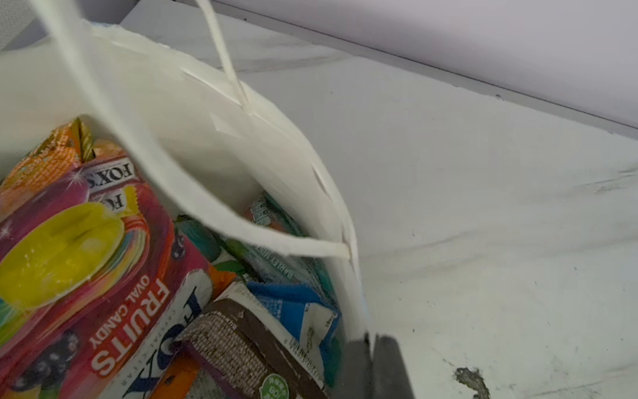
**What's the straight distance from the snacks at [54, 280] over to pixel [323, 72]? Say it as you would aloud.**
three hundred forty-one millimetres

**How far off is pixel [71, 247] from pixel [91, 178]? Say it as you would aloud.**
thirty-one millimetres

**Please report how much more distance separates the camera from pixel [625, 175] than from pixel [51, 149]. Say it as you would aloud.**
one hundred fifty-nine millimetres

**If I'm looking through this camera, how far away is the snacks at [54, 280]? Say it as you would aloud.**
one hundred ninety-five millimetres

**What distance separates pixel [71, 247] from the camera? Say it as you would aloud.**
one hundred ninety-nine millimetres

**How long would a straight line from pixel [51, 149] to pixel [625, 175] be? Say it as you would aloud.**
four hundred seventy-four millimetres

